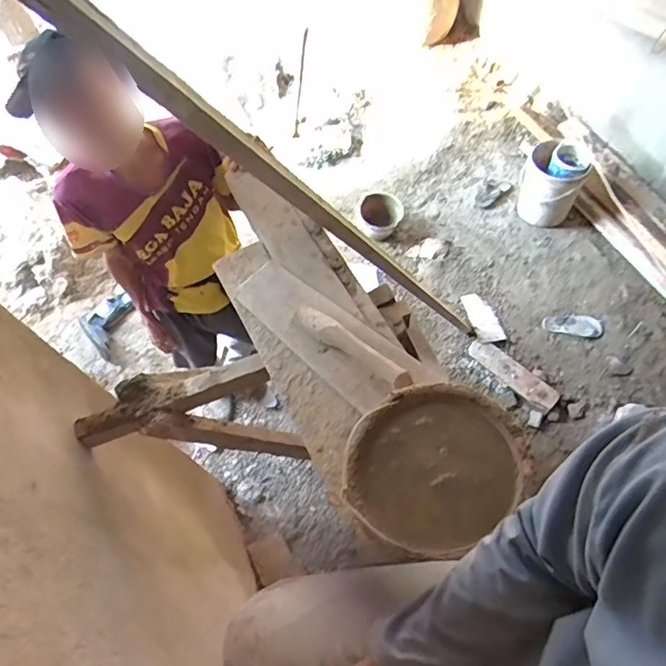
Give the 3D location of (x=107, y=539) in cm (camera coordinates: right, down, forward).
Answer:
(-42.5, 38.8, 98.2)

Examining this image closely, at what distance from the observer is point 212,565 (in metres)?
1.664

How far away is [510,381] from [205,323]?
5.195 feet

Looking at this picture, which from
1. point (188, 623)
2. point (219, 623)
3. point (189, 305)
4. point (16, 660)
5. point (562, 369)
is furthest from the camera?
point (562, 369)

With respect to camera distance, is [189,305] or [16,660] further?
[189,305]

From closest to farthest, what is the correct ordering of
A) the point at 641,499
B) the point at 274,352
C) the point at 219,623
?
the point at 641,499
the point at 274,352
the point at 219,623

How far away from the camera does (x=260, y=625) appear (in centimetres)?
64.9

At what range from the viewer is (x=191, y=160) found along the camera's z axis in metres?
1.387

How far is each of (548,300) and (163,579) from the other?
2284 mm

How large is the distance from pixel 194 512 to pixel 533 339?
1.941m

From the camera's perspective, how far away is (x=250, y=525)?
8.061 feet

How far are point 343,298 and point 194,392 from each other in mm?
357

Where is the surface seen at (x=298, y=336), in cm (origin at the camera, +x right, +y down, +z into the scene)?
(-6.7, 0.6, 100.6)

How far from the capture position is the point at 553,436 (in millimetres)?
2607

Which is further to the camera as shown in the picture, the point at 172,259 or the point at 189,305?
the point at 189,305

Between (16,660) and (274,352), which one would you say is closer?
(16,660)

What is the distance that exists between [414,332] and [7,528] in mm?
1103

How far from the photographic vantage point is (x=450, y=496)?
724 mm

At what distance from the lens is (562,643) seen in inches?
16.64

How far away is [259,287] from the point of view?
1090 millimetres

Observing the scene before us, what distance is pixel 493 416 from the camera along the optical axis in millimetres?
752

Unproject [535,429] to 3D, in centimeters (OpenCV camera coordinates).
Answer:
(102.2, 48.5, 262.9)

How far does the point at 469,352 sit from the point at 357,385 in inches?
74.85
